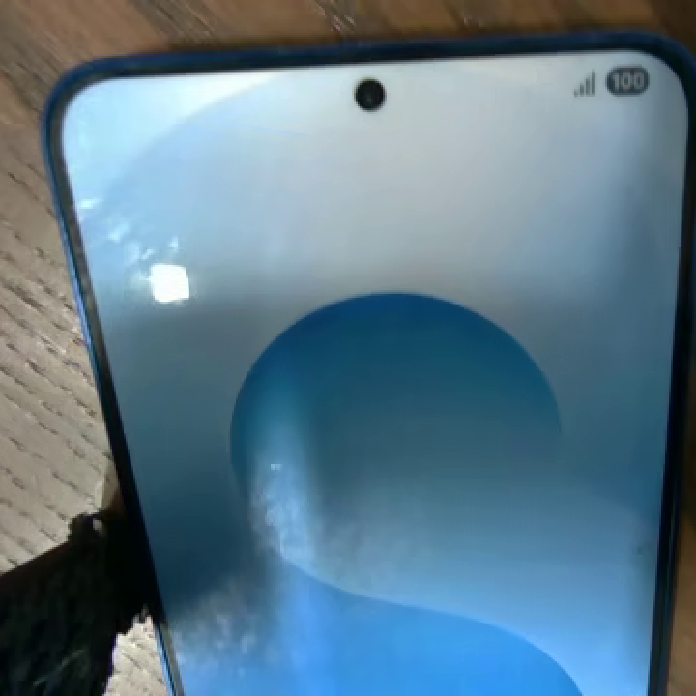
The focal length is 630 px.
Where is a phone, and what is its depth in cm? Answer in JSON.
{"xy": [383, 223], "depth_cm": 7.5}
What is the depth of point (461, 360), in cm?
8.1
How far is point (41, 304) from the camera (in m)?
0.082
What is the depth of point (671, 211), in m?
0.077
